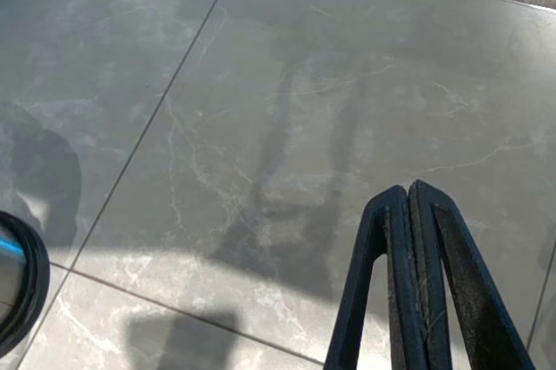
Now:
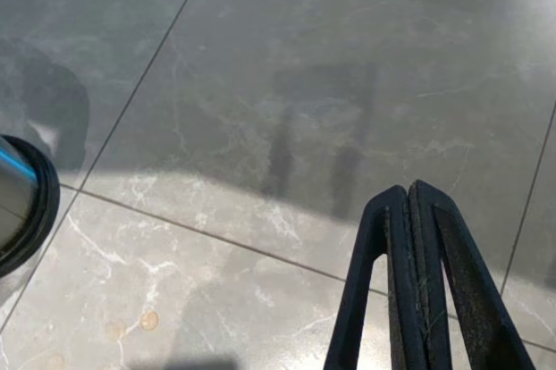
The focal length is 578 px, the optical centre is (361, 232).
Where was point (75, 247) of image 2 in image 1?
[66, 332]
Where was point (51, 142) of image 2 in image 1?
[40, 215]
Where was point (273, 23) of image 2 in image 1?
[275, 88]
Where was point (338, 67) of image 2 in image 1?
[343, 137]
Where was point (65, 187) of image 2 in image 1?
[55, 265]
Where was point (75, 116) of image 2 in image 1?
[66, 187]
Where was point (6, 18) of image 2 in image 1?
out of view
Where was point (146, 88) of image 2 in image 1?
[140, 158]
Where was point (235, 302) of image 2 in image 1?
out of view
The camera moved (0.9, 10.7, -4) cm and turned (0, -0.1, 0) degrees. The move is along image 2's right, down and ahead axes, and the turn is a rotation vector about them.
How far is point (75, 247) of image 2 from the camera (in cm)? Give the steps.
Same point in image 1: (66, 332)
Lens distortion: small
With the camera's turn undone = (66, 332) rotated by (0, 0.1, 0) degrees = (67, 332)
Parallax in y = 332 − 247 = 85 px
Pixels from centre = 332 − 232 = 100 px
Depth = (focal length × move down − pixels from centre × move ahead) / parallax = (578 × 10.7 − 100 × (-4)) / 85 = (6184.6 − (-400)) / 85 = 6584.6 / 85 = 77.5 cm
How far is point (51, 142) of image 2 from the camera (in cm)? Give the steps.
Same point in image 1: (40, 215)
Lens distortion: small
With the camera's turn undone = (40, 215) rotated by (0, 0.1, 0) degrees = (41, 215)
Parallax in y = 215 − 142 = 73 px
Pixels from centre = 215 − 232 = -17 px
Depth = (focal length × move down − pixels from centre × move ahead) / parallax = (578 × 10.7 − (-17) × (-4)) / 73 = (6184.6 − 68) / 73 = 6116.6 / 73 = 83.8 cm
